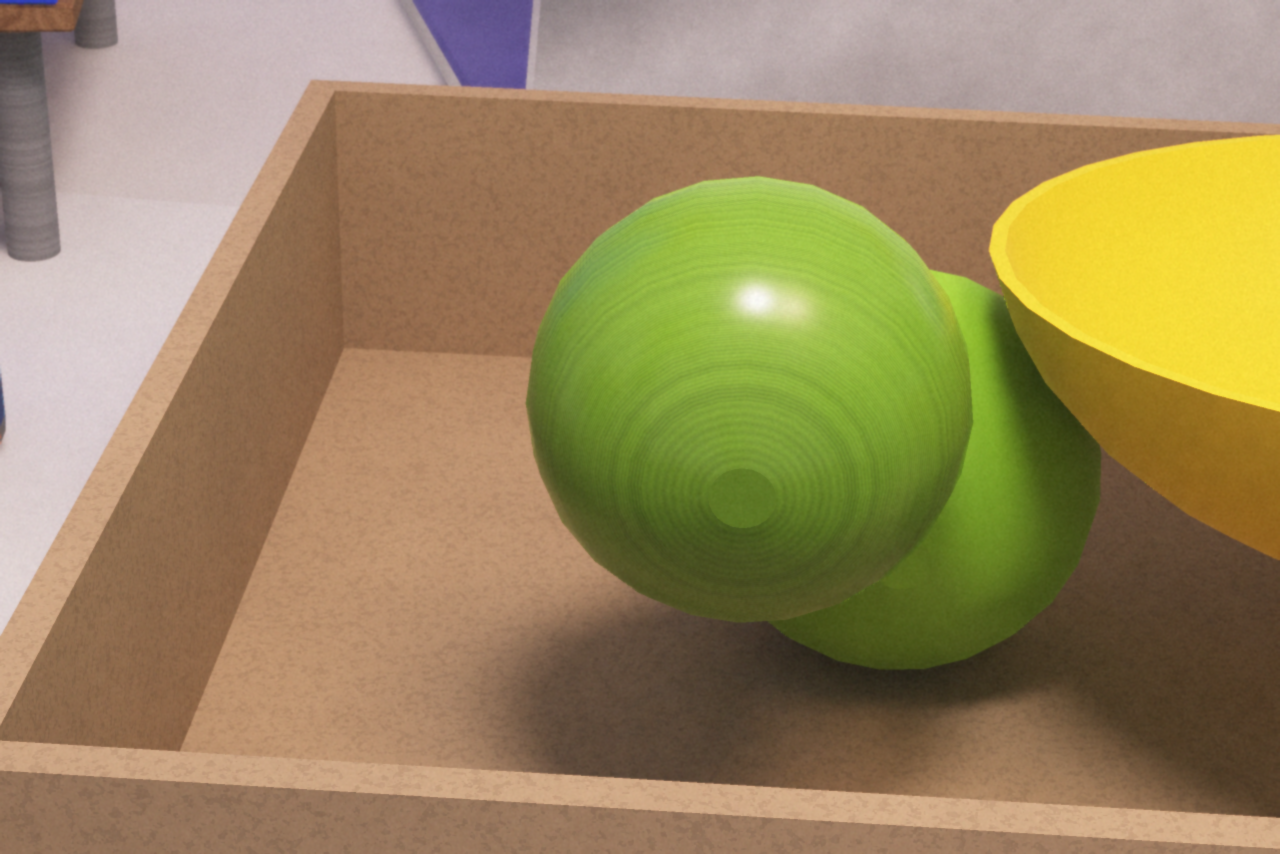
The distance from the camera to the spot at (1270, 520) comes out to 42.2cm.
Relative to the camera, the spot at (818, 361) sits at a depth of 40.6cm.
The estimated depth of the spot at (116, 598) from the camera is 43.7cm.
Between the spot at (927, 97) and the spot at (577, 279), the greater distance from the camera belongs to the spot at (927, 97).
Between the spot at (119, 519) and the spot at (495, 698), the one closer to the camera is the spot at (119, 519).
